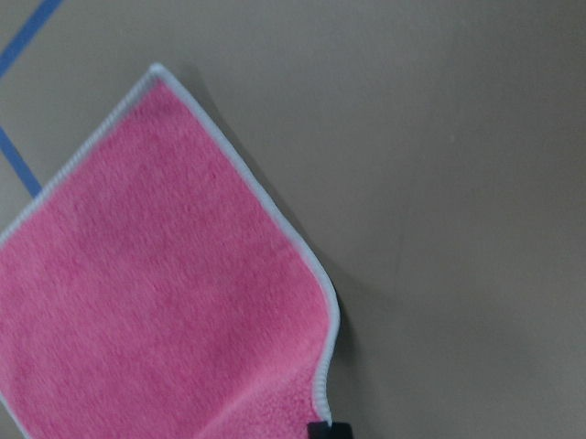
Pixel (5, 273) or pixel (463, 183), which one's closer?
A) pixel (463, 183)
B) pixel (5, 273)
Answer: A
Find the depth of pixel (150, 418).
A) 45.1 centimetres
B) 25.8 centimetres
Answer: B
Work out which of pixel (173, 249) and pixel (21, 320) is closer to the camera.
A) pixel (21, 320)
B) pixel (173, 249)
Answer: B
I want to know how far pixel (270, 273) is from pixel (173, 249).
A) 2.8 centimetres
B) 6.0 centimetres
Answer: B
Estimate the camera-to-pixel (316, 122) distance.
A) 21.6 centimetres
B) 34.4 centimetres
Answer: A
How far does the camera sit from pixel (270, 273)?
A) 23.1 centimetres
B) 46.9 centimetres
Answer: A
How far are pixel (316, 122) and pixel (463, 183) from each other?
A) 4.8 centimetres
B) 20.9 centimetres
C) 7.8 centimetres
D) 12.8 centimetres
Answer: C
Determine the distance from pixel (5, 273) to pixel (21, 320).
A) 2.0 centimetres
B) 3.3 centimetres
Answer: B
